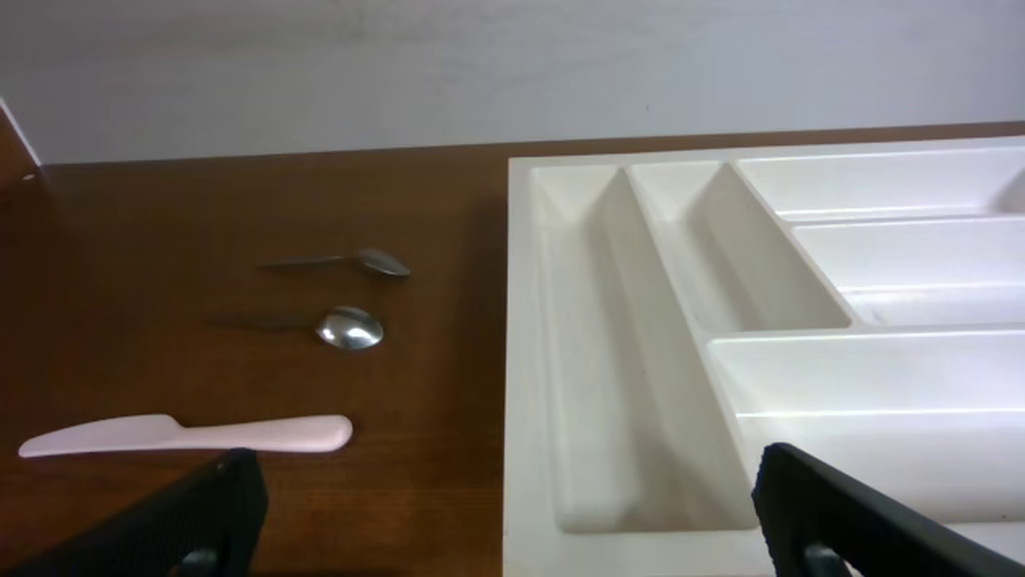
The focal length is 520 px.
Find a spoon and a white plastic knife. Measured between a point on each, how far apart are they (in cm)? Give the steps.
Spoon: at (375, 258), depth ≈ 39.5 cm
White plastic knife: at (148, 431), depth ≈ 27.9 cm
Difference across the image ≈ 13.7 cm
Depth difference = 39.5 − 27.9 = 11.6 cm
Straight-line distance = √(difference across the image² + depth difference²) = √(13.7² + 11.6²) = 18.0 cm
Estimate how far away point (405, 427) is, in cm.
27.9
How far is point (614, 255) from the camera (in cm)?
39.1
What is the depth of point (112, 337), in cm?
34.9
